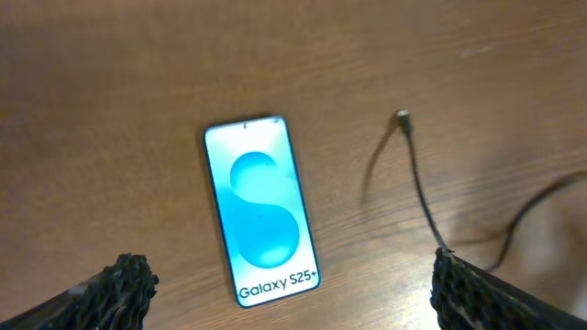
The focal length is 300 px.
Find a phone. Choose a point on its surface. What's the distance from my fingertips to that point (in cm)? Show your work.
Where the fingertips would meet: pixel (291, 270), depth ≈ 9.5 cm
Phone: pixel (251, 161), depth ≈ 26.5 cm
Forward = object depth − fingertip depth = 26.5 − 9.5 = 17.0 cm
Right of the fingertips ≈ -3.7 cm
Down from the fingertips ≈ -3.7 cm
Total distance = √(forward² + right² + down²) = √(17.0² + (-3.7)² + (-3.7)²) = 17.8 cm
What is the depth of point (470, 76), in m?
0.328
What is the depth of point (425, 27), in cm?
32.3
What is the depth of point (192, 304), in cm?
25.1
